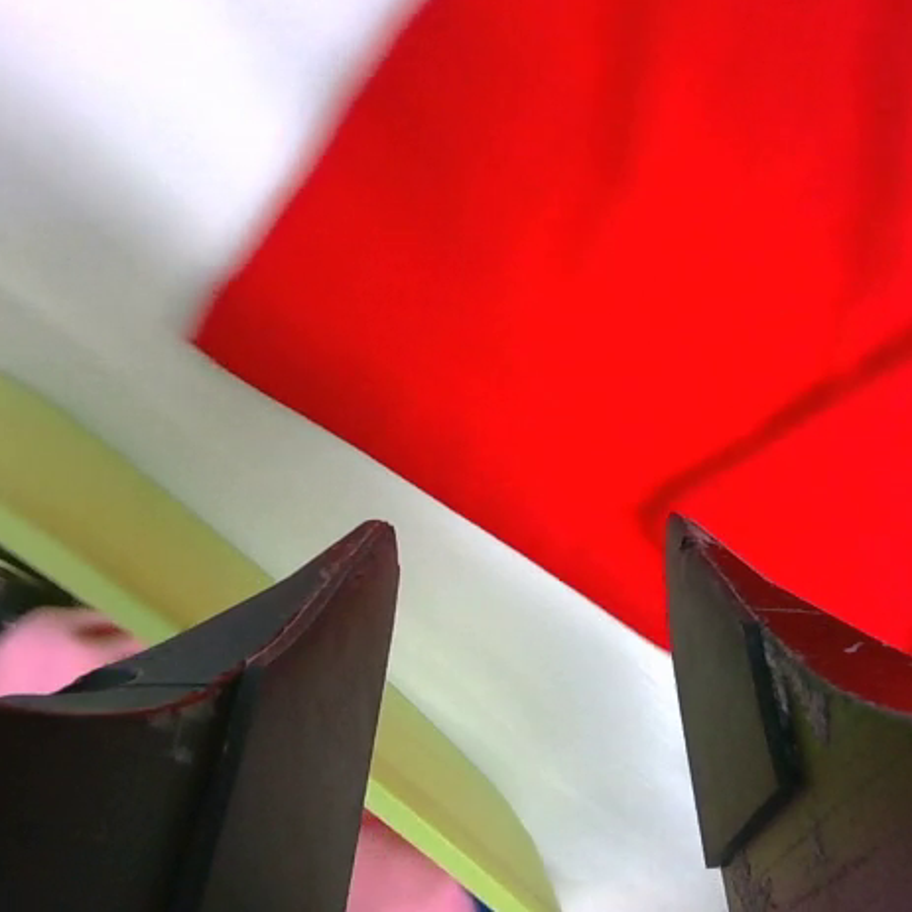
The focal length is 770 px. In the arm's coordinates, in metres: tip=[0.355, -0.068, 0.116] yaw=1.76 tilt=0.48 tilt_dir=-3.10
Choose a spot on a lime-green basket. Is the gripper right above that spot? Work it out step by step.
Lime-green basket: pixel (40, 469)
Spot straight below the gripper: (507, 380)
Gap right in the image ≈ -0.119 m
Gap up in the image ≈ -0.004 m
Image right, in the arm's axes = (cos(yaw), sin(yaw)) = (cos(1.76), sin(1.76)) = (-0.188, 0.982)
Image up, in the arm's axes = (-sin(yaw), cos(yaw)) = (-0.982, -0.188)
Move = gap right * image right + gap up * image up = -0.119 * (-0.188, 0.982) + (-0.004) * (-0.982, -0.188) = (0.026, -0.116) m
Goal = tip + move = (0.355, -0.068) + (0.026, -0.116) = (0.381, -0.184) m
Length of the move = sqrt(0.026^2 + (-0.116)^2) = 0.119 m
Lined up (within 0.02 m)? 0.119 >= 0.02, so no
